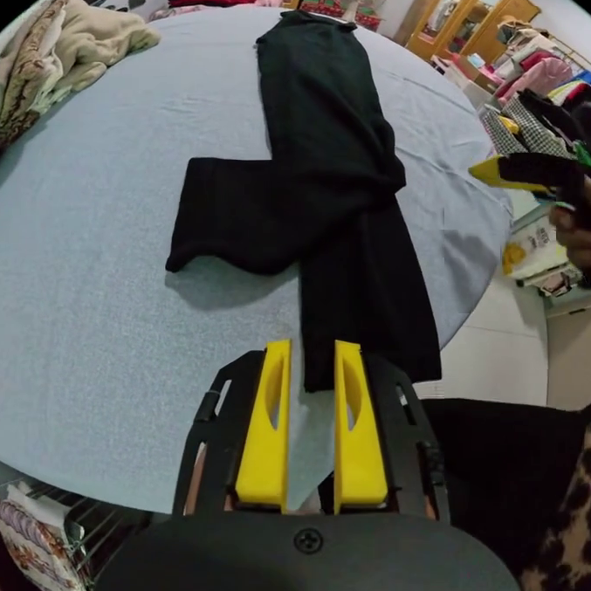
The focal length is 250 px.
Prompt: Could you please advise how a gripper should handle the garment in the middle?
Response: Pinch it gently by an edge and lift it slowly so that it doesn't bunch up or snag.

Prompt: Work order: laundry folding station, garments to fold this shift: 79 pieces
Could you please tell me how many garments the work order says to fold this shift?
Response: 79 pieces

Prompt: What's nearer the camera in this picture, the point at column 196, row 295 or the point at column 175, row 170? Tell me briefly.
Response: Should be the point at column 196, row 295.

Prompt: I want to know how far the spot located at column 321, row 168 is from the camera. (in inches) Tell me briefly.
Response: Roughly 12.1 inches.

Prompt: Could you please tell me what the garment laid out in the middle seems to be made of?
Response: It seems to be made of a soft, dark fabric.

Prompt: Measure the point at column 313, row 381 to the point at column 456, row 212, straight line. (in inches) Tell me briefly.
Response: roughly 13.2 inches

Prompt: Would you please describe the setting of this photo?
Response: It looks like a cluttered indoor room, perhaps in a home, with a rounded table in the middle.

